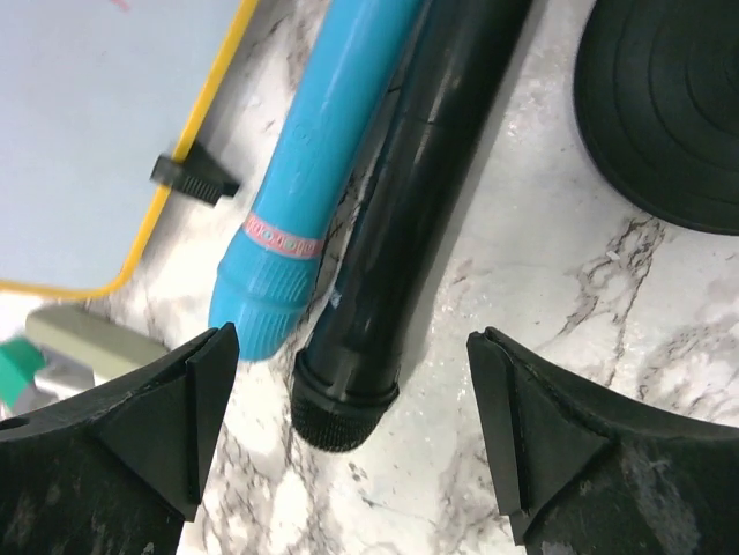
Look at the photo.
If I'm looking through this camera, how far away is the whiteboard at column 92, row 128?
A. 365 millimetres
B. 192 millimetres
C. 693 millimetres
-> B. 192 millimetres
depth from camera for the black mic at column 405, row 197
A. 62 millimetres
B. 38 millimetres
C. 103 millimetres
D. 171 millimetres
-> D. 171 millimetres
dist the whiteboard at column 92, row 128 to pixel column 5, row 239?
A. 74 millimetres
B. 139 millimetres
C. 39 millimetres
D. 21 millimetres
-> A. 74 millimetres
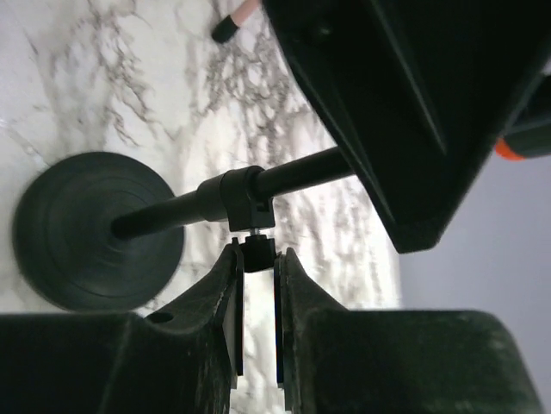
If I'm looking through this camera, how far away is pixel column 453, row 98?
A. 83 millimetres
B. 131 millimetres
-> A. 83 millimetres
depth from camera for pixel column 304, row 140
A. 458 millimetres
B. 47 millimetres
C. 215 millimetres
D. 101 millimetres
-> A. 458 millimetres
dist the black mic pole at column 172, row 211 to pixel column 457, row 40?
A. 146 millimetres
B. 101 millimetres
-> A. 146 millimetres
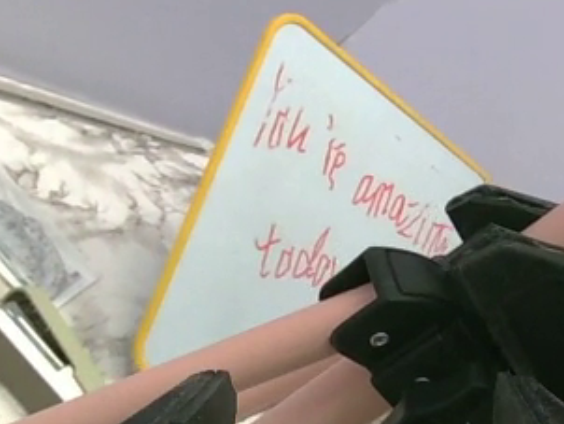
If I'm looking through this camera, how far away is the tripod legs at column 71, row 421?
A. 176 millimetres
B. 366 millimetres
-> A. 176 millimetres
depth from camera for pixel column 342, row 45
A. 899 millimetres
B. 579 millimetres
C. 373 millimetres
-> A. 899 millimetres
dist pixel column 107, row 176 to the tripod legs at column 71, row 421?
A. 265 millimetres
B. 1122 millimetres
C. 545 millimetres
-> C. 545 millimetres
